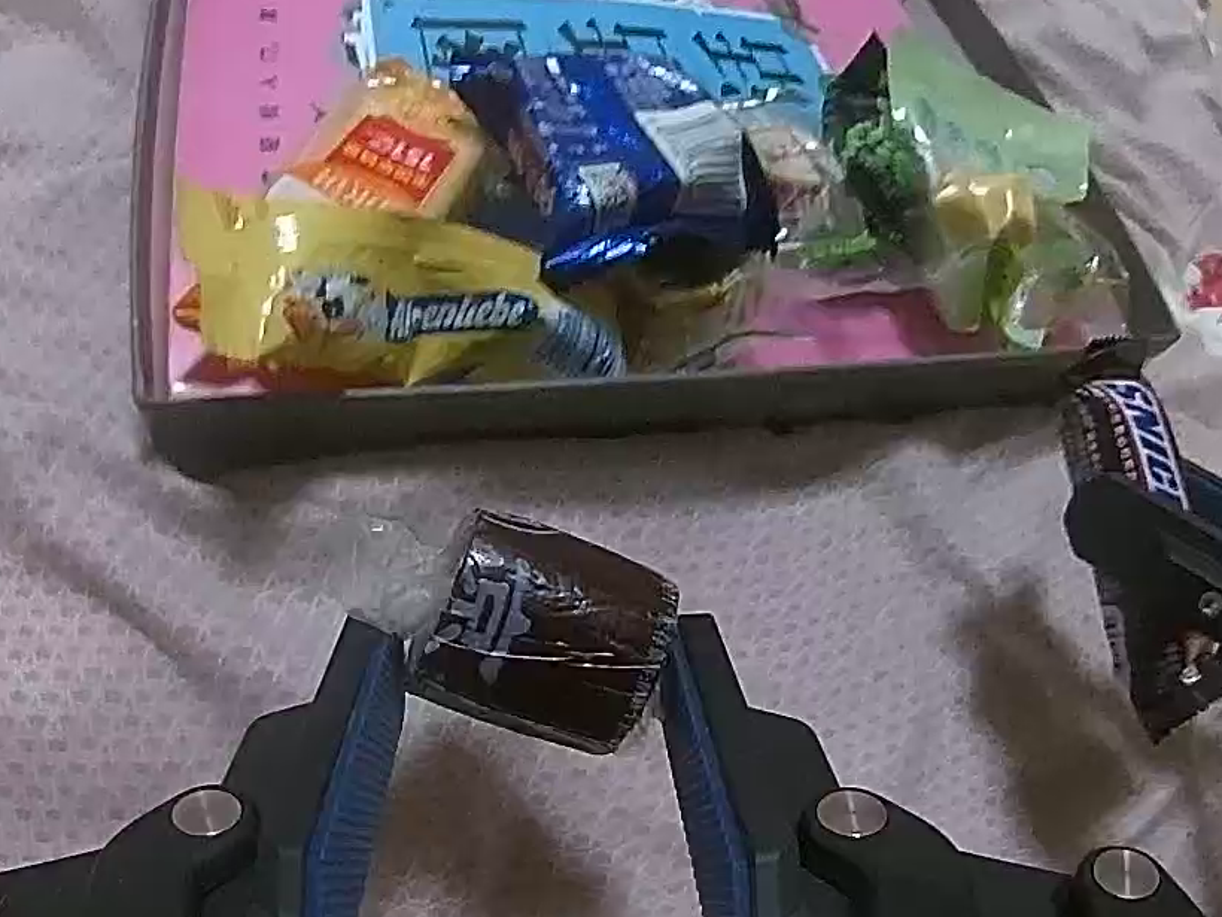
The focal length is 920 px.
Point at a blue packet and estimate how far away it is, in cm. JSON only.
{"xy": [602, 157], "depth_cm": 19.4}
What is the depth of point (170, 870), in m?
0.069
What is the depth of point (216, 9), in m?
0.256
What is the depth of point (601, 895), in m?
0.160
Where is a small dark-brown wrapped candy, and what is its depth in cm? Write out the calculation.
Location: (543, 649)
Edge pixels: (444, 597), (659, 679)
Size in pixels = √((659 − 444)² + (679 − 597)²) = 230 px
Actual size ≈ 2.8 cm
Distance = focal length × actual size ÷ size in pixels = 920 × 2.8 ÷ 230 = 11.2 cm
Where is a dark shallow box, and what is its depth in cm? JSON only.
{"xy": [647, 407], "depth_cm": 19.8}
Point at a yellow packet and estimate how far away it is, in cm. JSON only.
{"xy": [380, 306], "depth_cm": 16.9}
